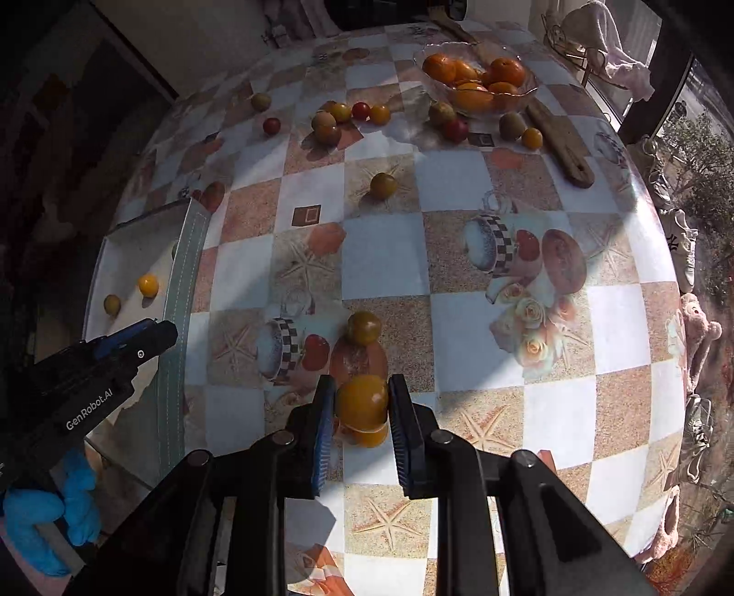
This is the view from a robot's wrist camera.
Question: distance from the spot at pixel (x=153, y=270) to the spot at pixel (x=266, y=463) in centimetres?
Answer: 30.8

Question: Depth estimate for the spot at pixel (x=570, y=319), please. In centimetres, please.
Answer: 16.2

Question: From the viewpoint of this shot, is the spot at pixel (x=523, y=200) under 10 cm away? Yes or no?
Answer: No.

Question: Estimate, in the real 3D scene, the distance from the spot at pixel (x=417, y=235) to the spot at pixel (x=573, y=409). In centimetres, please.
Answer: 17.3

